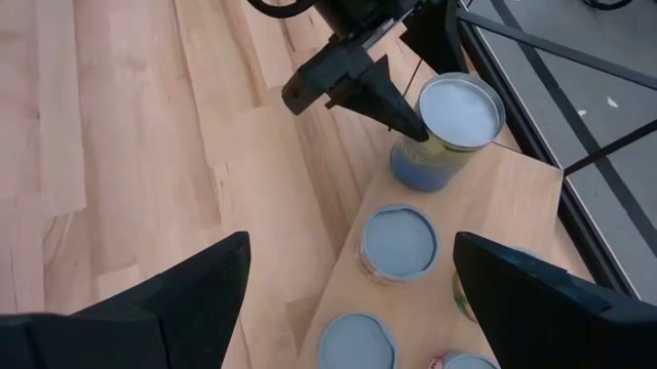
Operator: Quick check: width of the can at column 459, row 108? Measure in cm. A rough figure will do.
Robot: Best guess: 6 cm.
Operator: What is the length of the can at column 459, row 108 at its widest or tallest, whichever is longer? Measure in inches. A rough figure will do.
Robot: I'd say 5 in.
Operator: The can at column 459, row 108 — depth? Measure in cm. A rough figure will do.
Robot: The depth is 27 cm.
